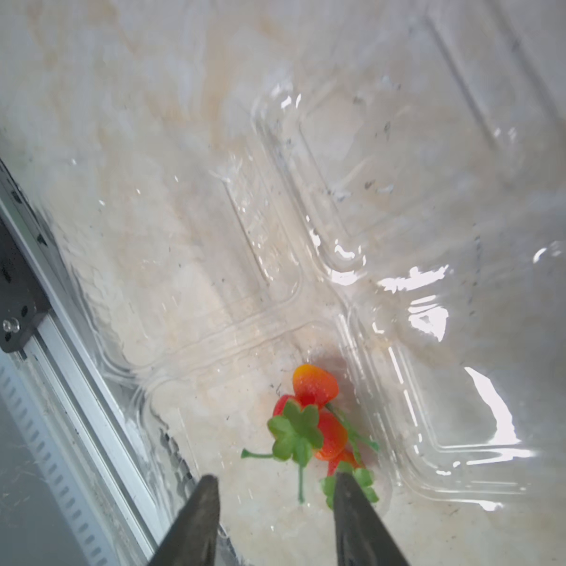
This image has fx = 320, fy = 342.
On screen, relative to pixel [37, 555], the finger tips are higher.
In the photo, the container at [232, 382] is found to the left of the gripper.
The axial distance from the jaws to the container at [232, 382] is 94 millimeters.
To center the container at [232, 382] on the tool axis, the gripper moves 31 millimeters left and 49 millimeters down.
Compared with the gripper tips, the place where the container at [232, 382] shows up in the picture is higher.
